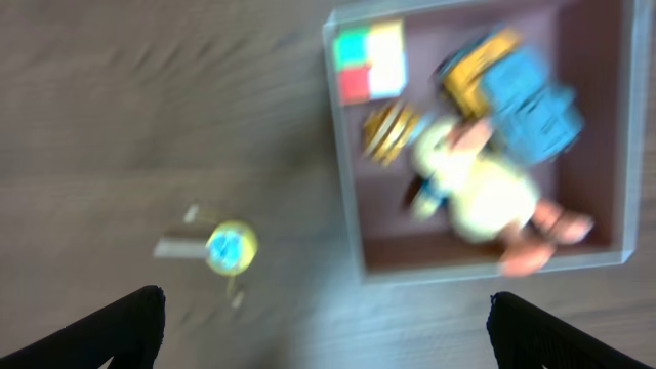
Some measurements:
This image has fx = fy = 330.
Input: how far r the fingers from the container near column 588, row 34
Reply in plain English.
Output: The Euclidean distance from the gripper fingertips to the container is 10.9 in.
